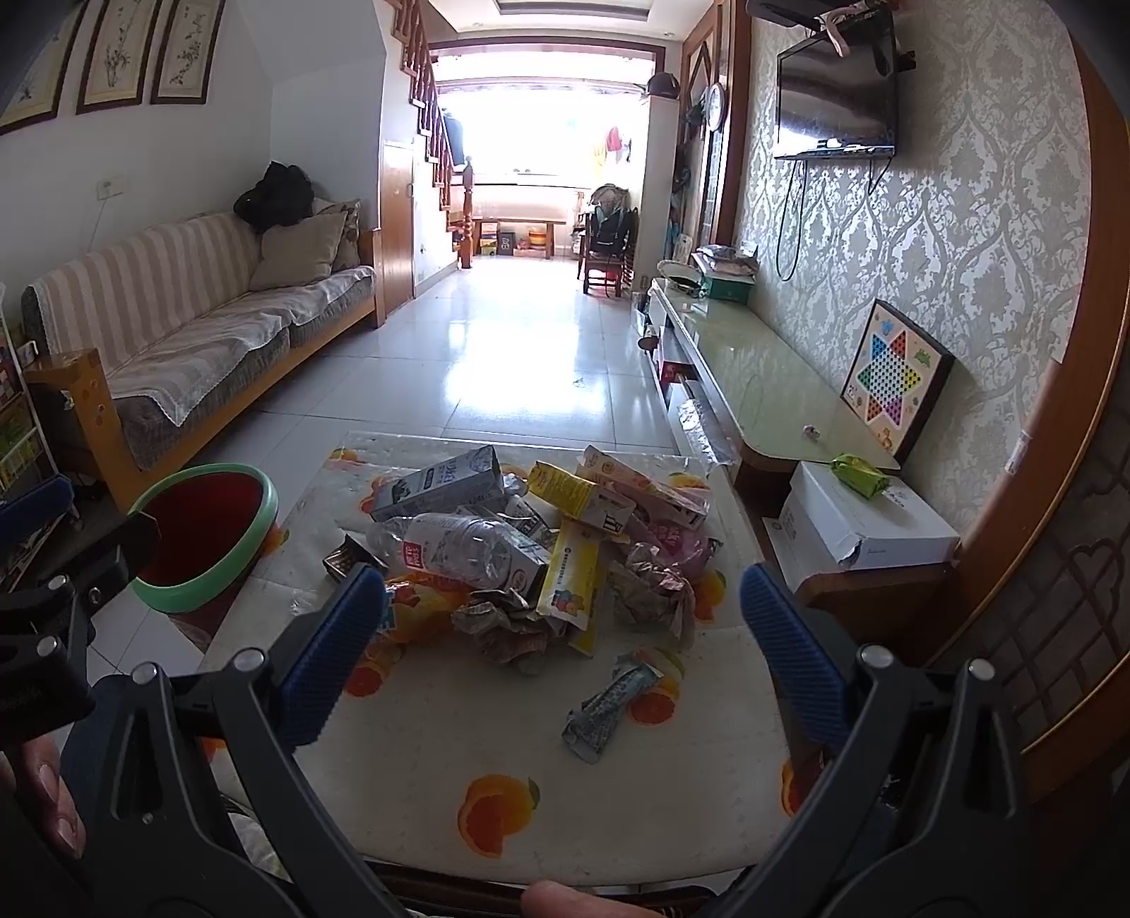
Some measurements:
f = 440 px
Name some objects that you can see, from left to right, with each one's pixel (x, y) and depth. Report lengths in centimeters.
1. beige pillow: [302, 253], 173.0 cm
2. beige pillow: [347, 256], 196.1 cm
3. gray cardboard box: [474, 477], 42.0 cm
4. clear plastic bottle: [475, 551], 33.6 cm
5. crumpled silver wrapper: [502, 625], 31.6 cm
6. crumpled silver wrapper: [588, 728], 27.5 cm
7. crumpled silver wrapper: [643, 592], 35.3 cm
8. crumpled pink wrapper: [685, 550], 42.9 cm
9. green plastic packet: [854, 472], 64.6 cm
10. white cardboard box: [896, 527], 54.4 cm
11. Chinese checkers board: [897, 374], 74.7 cm

